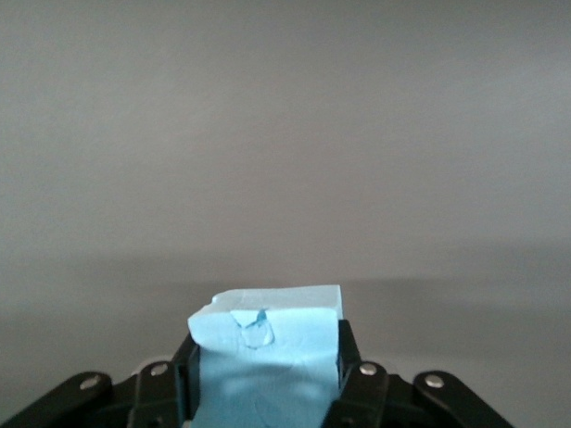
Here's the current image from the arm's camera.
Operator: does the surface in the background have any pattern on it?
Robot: no, it looks plain grey with just some soft shading.
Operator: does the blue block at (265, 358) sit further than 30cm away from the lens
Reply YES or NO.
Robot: NO.
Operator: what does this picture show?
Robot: a black gripper holding a pale blue block in front of a plain grey background.
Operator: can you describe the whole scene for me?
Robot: two black gripper fingers are holding a light blue block at the bottom of the view. the block has a dented or torn patch near its top edge. behind it there's just a plain grey surface with some soft shadows.
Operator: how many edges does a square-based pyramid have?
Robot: eight edges
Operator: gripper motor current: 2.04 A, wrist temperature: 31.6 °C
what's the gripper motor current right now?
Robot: the gripper motor current is 2.04 A.
